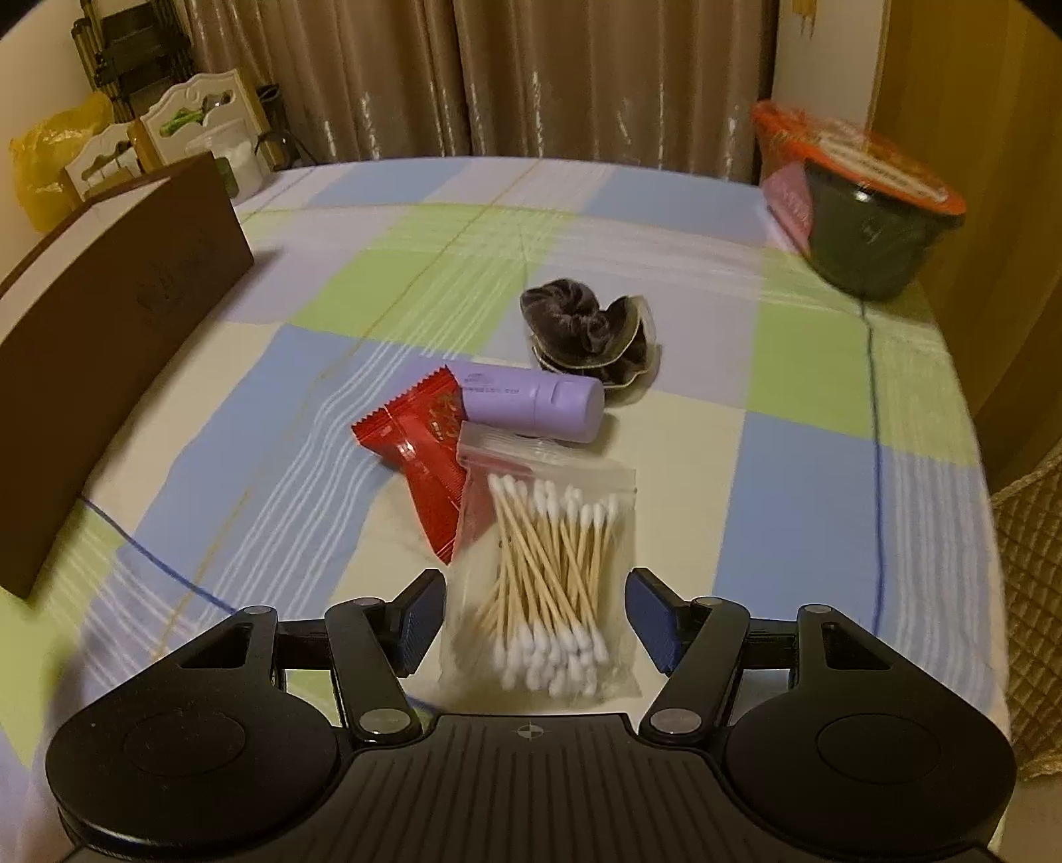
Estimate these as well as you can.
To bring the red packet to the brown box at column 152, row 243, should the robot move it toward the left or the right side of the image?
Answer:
left
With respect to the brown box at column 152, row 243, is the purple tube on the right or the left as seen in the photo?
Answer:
right
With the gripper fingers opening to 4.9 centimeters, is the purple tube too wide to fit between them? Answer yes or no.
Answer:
no
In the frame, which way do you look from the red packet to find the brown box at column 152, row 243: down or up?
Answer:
up
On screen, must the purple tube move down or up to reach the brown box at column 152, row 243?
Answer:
up
